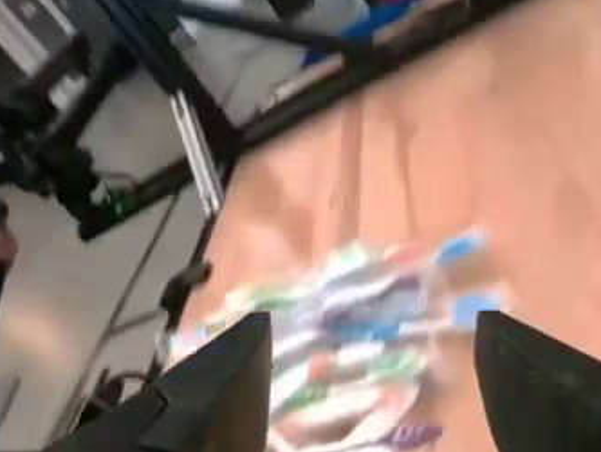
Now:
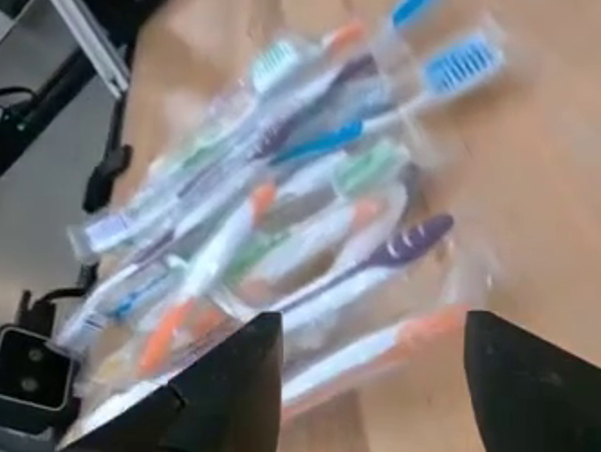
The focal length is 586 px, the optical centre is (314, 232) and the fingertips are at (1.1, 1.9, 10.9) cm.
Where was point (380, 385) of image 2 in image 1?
out of view
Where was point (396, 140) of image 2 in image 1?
[420, 348]
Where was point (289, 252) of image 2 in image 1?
[324, 409]
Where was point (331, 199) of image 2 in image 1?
[364, 377]
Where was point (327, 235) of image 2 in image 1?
[355, 406]
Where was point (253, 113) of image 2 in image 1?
[323, 288]
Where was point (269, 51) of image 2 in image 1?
[344, 247]
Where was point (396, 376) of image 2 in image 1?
out of view
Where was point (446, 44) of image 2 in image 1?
[473, 289]
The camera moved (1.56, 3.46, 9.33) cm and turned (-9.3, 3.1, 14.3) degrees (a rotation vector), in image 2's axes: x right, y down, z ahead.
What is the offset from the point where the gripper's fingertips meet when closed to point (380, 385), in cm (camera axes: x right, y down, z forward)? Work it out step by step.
Same point in image 1: out of view, so can't triangulate
Estimated depth ≈ 19.5 cm
Right of the camera = (x − centre x) × depth ÷ focal length = (380 − 314) × 19.5 ÷ 586 = 2.2 cm
Down from the camera = (y − centre y) × depth ÷ focal length = (385 − 232) × 19.5 ÷ 586 = 5.1 cm
Offset = (right, down, depth) − fingertips = (2.2, 5.1, 19.5) − (1.1, 1.9, 10.9) = (1.1, 3.2, 8.6) cm
Between the fingers? no
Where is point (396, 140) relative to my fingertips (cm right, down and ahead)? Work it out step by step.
Same point in image 1: (420, 348)
Lens distortion: small
With the camera's turn undone = (420, 348) rotated by (9.3, -3.1, -14.3) degrees = (399, 227)
Disparity in y = 227 − 140 = 87 px
Pixels from centre = 227 − 232 = -5 px
Depth = (focal length × move down − pixels from centre × move ahead) ÷ disparity = (586 × 3.46 − (-5) × 9.33) ÷ 87 = (2027.56 − (-46.65)) ÷ 87 = 2074.21 ÷ 87 = 23.8 cm
Right of the camera = (x − centre x) × depth ÷ focal length = (396 − 314) × 23.8 ÷ 586 = 3.3 cm
Down from the camera = (y − centre y) × depth ÷ focal length = (140 − 232) × 23.8 ÷ 586 = -3.7 cm
Offset = (right, down, depth) − fingertips = (3.3, -3.7, 23.8) − (1.1, 1.9, 10.9) = (2.2, -5.6, 12.9) cm
Between the fingers? no
